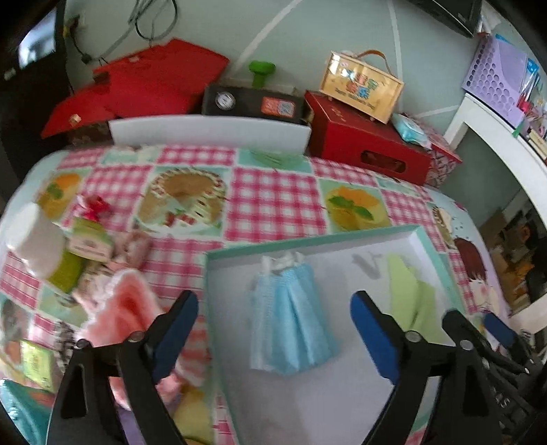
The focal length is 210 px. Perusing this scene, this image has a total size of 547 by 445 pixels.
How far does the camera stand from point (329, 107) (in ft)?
1.511

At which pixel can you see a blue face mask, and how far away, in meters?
(292, 316), 0.162 meters

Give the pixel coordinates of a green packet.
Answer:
(88, 240)

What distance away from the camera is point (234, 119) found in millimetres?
341

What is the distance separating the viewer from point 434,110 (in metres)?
0.551

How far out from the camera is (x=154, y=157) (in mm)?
287

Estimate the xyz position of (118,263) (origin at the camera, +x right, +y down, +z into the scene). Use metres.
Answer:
(-0.148, 0.037, 0.162)

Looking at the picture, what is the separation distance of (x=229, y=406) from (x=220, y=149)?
334 millimetres

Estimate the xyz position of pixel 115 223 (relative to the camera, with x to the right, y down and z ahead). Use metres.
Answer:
(-0.196, -0.002, 0.212)

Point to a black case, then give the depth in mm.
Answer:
(251, 101), 332 mm

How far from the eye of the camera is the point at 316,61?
1.611 ft

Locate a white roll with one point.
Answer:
(34, 240)

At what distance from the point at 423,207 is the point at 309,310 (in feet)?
1.113

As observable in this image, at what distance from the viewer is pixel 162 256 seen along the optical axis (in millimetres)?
202

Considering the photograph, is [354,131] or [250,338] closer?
[250,338]

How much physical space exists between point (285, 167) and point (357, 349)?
0.865 ft

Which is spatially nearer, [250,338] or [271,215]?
[250,338]

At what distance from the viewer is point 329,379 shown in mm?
149

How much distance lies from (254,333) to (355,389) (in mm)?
116

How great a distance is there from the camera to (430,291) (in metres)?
0.223

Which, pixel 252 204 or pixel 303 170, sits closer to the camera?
pixel 252 204
